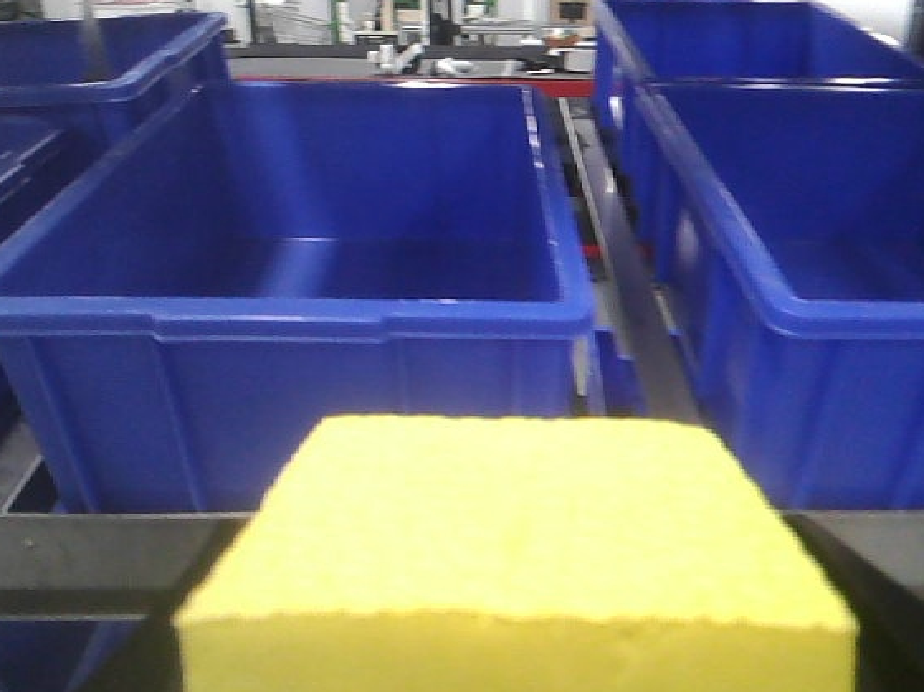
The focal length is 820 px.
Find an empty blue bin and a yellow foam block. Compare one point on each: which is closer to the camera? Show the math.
Empty blue bin: pixel (298, 321), depth: about 44.6 cm
Yellow foam block: pixel (511, 560), depth: about 7.9 cm
Depths: 7.9 < 44.6
Closer to the camera: yellow foam block
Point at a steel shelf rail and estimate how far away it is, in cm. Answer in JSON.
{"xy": [81, 560], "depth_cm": 53.6}
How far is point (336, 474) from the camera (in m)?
0.095
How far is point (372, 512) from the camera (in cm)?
8.7
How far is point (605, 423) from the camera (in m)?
0.111
